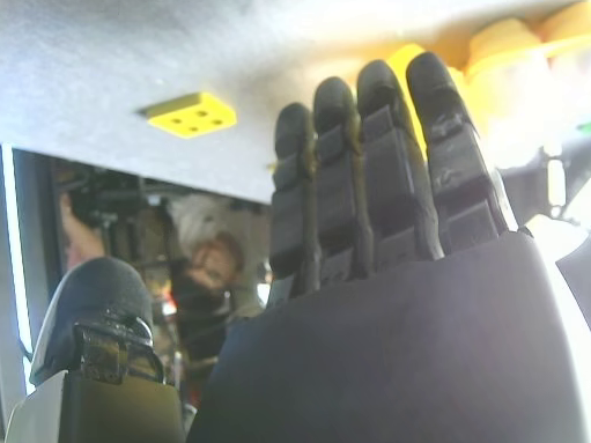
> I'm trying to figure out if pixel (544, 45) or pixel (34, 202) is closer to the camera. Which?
pixel (544, 45)
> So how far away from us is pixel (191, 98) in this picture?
236 millimetres
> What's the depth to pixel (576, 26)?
189 millimetres
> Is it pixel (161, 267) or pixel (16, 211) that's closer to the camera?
pixel (16, 211)
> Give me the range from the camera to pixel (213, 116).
255 millimetres
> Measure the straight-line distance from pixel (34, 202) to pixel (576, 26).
525 millimetres
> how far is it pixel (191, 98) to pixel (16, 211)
321 millimetres
